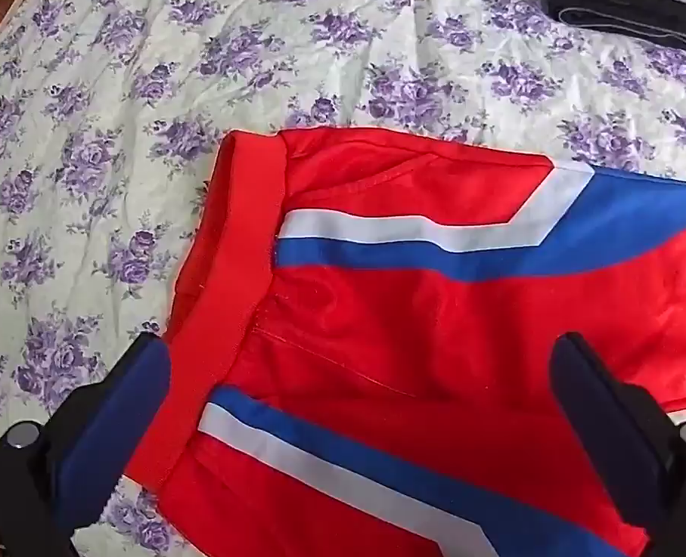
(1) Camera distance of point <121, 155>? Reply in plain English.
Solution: Somewhere near 32.2 centimetres.
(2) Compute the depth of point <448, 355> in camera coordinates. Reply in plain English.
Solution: It's about 25.5 centimetres away.
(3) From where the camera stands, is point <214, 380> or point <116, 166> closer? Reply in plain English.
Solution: It looks like point <214, 380> is nearer.
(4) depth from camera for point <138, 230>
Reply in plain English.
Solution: 29.7 centimetres or so.
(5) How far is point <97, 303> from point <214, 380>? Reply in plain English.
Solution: Around 10.1 centimetres.
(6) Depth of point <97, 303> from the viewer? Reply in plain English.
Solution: 27.8 centimetres.
